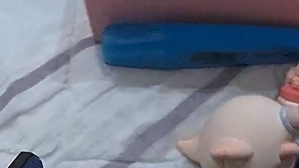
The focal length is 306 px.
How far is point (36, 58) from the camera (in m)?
0.147
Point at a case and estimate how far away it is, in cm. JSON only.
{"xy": [204, 45], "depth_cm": 13.8}
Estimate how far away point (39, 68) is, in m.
0.144
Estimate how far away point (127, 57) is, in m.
0.140
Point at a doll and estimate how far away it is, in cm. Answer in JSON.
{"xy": [244, 151], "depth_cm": 9.6}
